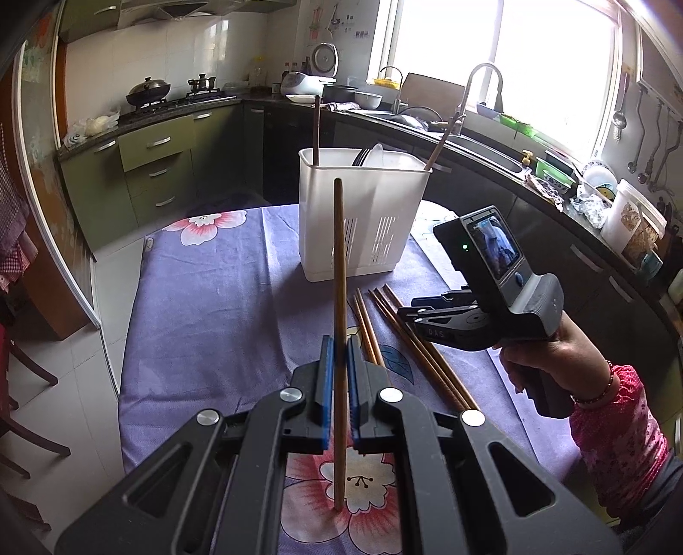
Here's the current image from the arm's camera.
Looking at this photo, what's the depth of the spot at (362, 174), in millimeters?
approximately 244 mm
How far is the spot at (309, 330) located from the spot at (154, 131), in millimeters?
approximately 1506 mm
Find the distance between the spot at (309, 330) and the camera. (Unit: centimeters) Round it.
approximately 28 cm
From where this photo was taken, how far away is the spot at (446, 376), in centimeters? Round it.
approximately 26 cm
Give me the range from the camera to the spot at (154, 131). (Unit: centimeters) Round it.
approximately 101 cm
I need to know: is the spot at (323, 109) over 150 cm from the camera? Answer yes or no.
no
